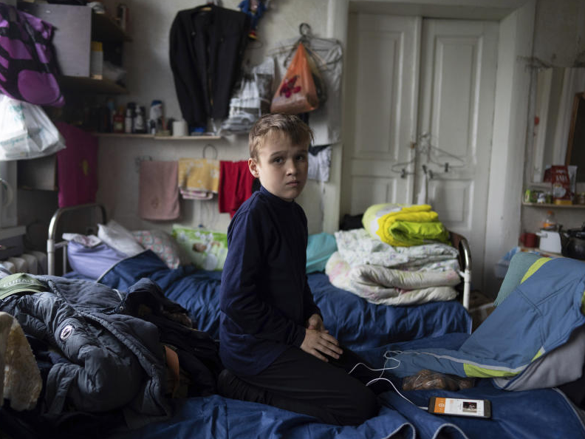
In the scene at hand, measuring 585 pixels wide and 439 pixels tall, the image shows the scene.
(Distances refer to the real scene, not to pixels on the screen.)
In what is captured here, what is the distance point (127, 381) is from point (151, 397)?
0.08 meters

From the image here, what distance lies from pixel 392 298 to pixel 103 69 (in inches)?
88.7

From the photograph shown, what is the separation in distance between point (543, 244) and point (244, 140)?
2.27m

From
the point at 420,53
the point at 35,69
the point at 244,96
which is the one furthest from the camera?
the point at 420,53

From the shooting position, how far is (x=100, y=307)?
1.34 meters

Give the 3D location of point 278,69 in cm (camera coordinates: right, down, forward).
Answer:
(-10, -109, 295)

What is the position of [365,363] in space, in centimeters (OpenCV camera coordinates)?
(26, 52, 150)

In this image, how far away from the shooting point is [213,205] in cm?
310

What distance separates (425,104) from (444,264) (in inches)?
60.0

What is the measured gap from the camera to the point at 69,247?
7.42ft

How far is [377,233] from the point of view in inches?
99.9

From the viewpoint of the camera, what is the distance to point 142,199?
9.76 feet

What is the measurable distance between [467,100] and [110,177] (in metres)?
2.86

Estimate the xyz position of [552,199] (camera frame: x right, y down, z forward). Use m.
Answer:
(1.96, -0.15, 3.21)

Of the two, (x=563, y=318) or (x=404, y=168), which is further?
(x=404, y=168)

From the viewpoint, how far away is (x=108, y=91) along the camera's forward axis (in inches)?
111

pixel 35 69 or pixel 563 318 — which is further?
pixel 35 69

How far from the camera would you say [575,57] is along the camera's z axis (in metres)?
3.20

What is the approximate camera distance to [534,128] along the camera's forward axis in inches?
127

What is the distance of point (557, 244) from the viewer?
115 inches

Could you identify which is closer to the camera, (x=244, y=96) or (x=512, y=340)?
(x=512, y=340)

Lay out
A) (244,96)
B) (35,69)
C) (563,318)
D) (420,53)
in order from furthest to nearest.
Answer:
(420,53), (244,96), (35,69), (563,318)

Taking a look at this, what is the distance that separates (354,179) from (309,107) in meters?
0.82
